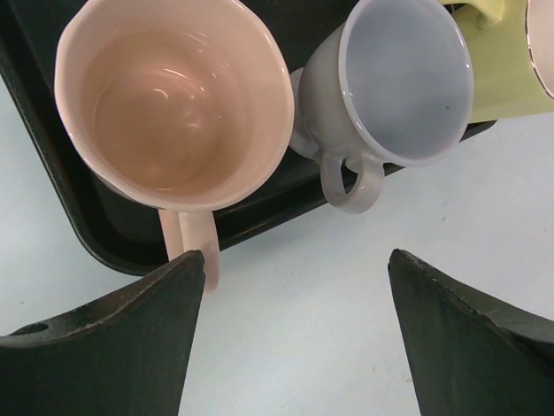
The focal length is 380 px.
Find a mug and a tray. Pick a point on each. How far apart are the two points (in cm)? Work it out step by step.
Mug: at (173, 88), depth: about 21.9 cm
Tray: at (22, 24), depth: about 18.8 cm
Offset across the image: about 6.9 cm
Depth offset = 21.9 - 18.8 = 3.1 cm
Straight-line distance = sqrt(offset across the image^2 + depth offset^2) = sqrt(6.9^2 + 3.1^2) = 7.6 cm
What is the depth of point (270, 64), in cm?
15.7
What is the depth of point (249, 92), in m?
0.178
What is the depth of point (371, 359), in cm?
29.7
